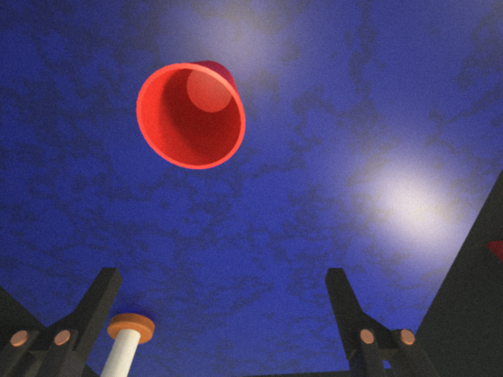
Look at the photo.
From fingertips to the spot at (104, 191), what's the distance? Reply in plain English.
Around 29.2 centimetres to the spot at (104, 191).

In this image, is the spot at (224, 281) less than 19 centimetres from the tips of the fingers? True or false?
False.

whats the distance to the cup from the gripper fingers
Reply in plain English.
About 18.8 centimetres.

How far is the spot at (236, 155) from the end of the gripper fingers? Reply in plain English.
It's 21.0 centimetres.

